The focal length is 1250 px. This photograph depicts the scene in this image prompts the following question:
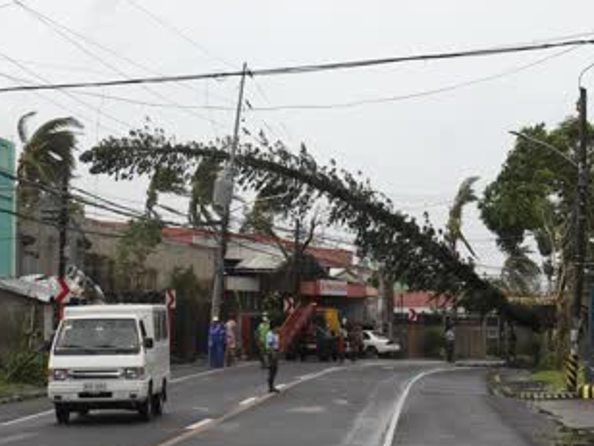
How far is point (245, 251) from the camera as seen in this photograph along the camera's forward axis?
74.3 m

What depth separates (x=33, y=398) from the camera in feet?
101

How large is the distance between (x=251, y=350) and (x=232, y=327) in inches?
347

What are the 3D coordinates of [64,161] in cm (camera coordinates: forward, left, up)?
(4034, 748, 198)

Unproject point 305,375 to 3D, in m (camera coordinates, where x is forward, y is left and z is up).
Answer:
(40.54, -0.28, -4.95)

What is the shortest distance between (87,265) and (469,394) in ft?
83.0

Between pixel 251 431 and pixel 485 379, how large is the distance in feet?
75.5

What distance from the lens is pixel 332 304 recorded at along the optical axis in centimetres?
7384

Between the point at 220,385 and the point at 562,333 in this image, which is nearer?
the point at 220,385

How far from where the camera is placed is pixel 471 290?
166 ft

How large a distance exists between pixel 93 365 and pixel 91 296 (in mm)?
23084

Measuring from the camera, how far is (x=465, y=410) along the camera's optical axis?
2791 cm

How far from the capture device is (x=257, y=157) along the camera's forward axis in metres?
45.8

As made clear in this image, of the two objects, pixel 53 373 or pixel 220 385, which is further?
pixel 220 385

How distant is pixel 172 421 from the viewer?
22.9 m

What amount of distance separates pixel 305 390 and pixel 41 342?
34.7ft

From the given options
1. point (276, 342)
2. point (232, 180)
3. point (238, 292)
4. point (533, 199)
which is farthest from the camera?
point (238, 292)

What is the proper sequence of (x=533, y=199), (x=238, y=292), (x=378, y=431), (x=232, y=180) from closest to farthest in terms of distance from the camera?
(x=378, y=431) → (x=232, y=180) → (x=533, y=199) → (x=238, y=292)

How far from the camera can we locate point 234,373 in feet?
133

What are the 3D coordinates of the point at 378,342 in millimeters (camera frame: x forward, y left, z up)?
(66550, -4364, -6368)

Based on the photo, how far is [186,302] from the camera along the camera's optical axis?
5141 centimetres

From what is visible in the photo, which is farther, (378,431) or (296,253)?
(296,253)

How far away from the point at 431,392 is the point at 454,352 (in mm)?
31387
